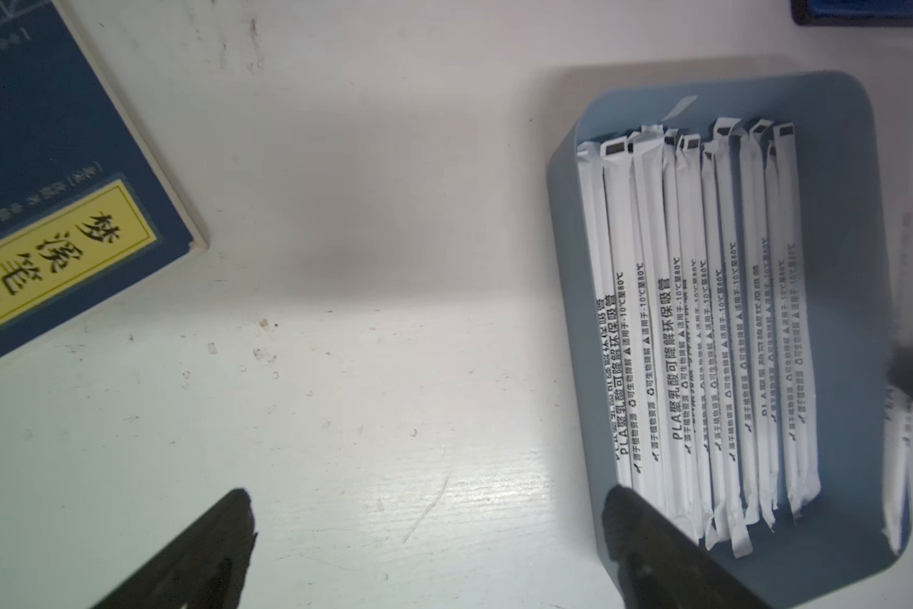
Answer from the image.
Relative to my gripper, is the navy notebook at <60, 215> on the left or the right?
Left.

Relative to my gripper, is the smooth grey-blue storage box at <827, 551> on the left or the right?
Right.

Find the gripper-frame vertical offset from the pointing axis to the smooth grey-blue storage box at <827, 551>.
13.6 centimetres down.

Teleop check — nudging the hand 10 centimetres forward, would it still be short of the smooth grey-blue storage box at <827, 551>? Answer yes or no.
No.

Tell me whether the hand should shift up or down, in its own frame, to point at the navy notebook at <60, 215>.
Up.

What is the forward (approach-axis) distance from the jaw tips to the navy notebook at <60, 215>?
9.9 centimetres.

